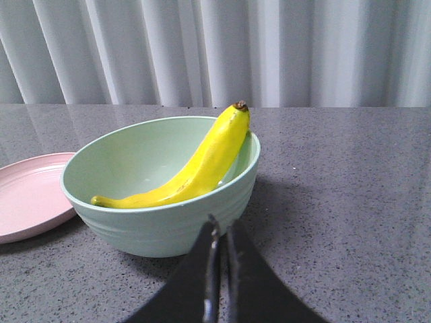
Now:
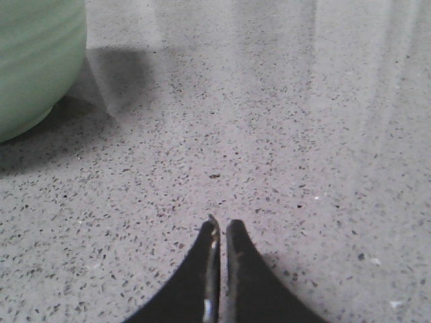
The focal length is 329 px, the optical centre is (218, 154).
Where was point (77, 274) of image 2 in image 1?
out of view
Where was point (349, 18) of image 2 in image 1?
out of view
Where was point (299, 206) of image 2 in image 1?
out of view
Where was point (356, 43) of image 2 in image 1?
out of view
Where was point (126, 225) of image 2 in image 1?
out of view
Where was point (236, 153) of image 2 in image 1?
[358, 316]
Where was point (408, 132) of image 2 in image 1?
out of view
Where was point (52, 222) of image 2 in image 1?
out of view
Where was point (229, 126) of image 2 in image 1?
[352, 286]
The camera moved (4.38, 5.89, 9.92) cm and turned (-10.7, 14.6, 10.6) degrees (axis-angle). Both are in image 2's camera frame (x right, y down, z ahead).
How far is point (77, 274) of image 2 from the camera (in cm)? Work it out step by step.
Same point in image 1: out of view, so can't triangulate
Estimated depth ~ 14.7 cm
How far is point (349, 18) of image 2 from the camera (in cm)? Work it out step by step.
Same point in image 1: out of view, so can't triangulate
Estimated depth ~ 34.3 cm
